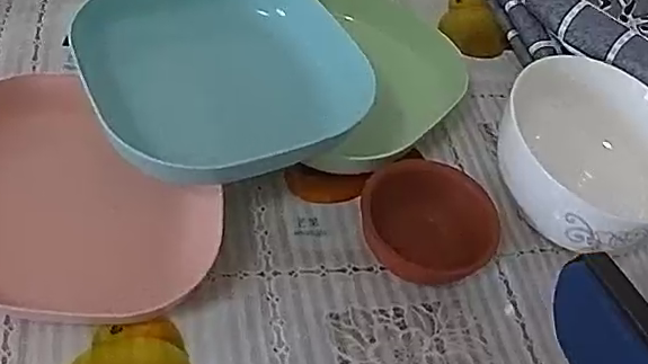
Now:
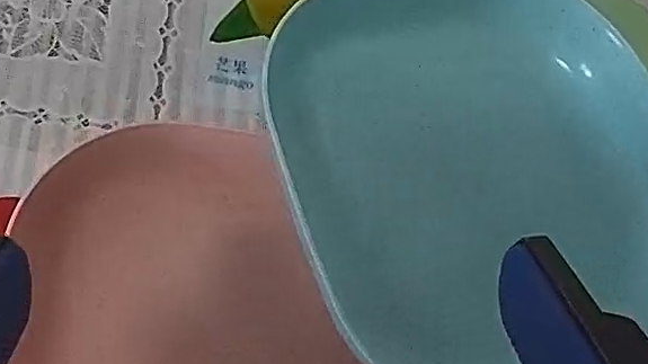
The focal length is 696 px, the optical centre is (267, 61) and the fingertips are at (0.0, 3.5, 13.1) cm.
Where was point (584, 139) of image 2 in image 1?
[280, 49]
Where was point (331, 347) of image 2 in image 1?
[129, 174]
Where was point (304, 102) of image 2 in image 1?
[100, 51]
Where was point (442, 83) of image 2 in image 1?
[186, 34]
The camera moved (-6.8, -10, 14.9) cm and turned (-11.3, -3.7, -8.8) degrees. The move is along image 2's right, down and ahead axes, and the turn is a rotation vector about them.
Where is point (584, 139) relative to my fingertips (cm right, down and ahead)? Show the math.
Match in image 1: (280, 49)
Lens distortion: too large to triangulate
Estimated depth ~ 21.7 cm
Right of the camera ~ 10.7 cm
Down from the camera ~ 2.6 cm
Offset = (right, down, depth) - fingertips = (10.7, 2.6, 21.7) - (0.0, 3.5, 13.1) = (10.7, -0.9, 8.6) cm
Would closing now pinch that exact spot? no
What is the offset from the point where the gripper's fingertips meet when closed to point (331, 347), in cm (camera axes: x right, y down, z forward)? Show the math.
Match in image 1: (129, 174)
Lens distortion: large, but it mostly cancels out here
Without the rotation = (129, 174) rotated by (11.3, 3.7, 8.8) degrees = (171, 17)
Shift in y = 17 - 347 = -330 px
Pixels from centre = 17 - 61 = -44 px
Depth = (focal length * move down - pixels from centre * move ahead) / shift = (696 * (-10) - (-44) * 14.9) / (-330) = (-6960 - (-655.6)) / (-330) = -6304.4 / (-330) = 19.1 cm
Right of the camera ~ 1.9 cm
Down from the camera ~ 8.4 cm
Offset = (right, down, depth) - fingertips = (1.9, 8.4, 19.1) - (0.0, 3.5, 13.1) = (1.9, 4.9, 6.0) cm
Would closing now pinch that exact spot? no
